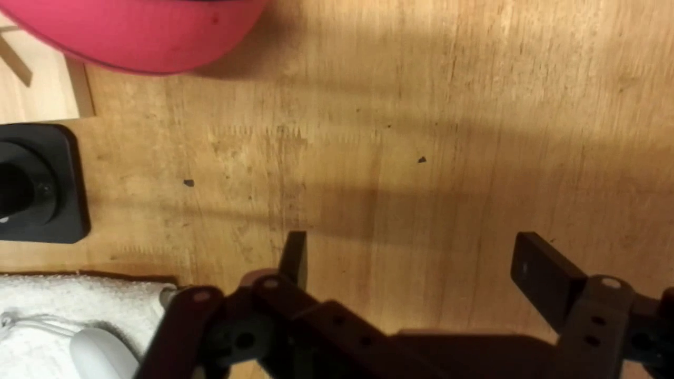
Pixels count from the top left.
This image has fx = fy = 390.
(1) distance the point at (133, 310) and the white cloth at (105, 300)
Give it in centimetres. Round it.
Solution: 2 centimetres.
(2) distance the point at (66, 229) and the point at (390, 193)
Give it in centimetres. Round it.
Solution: 21 centimetres.
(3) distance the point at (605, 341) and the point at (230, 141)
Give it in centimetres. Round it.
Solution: 20 centimetres.
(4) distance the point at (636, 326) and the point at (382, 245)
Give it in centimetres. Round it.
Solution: 14 centimetres.
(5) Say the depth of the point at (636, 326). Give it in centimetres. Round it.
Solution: 11 centimetres.
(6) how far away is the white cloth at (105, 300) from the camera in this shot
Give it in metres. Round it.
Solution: 0.26 metres.
